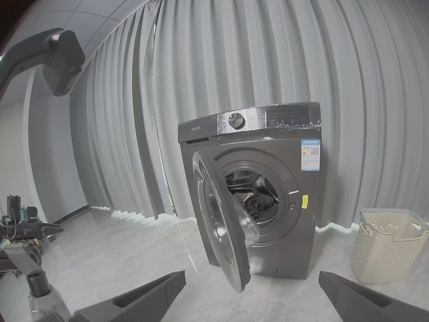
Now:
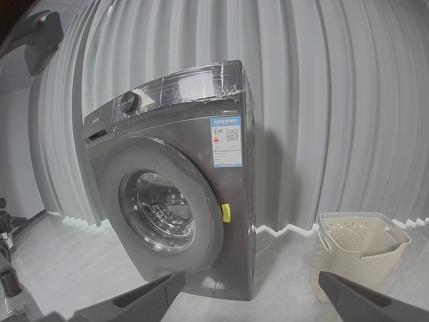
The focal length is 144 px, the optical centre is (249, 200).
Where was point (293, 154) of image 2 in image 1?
[336, 161]
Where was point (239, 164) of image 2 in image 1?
[317, 169]
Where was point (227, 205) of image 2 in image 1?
[306, 196]
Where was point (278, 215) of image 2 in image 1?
[323, 212]
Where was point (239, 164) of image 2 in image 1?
[318, 169]
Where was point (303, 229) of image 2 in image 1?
[343, 226]
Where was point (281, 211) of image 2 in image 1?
[325, 208]
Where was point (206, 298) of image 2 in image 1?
[268, 277]
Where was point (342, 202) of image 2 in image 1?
[377, 203]
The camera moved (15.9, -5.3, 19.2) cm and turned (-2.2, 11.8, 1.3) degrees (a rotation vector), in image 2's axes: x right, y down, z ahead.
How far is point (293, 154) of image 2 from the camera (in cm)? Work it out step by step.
Same point in image 1: (336, 161)
Lens distortion: too large to triangulate
Depth ~ 85.5 cm
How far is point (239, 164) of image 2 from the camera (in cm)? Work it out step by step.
Same point in image 1: (318, 169)
Lens distortion: too large to triangulate
Depth ~ 31.7 cm
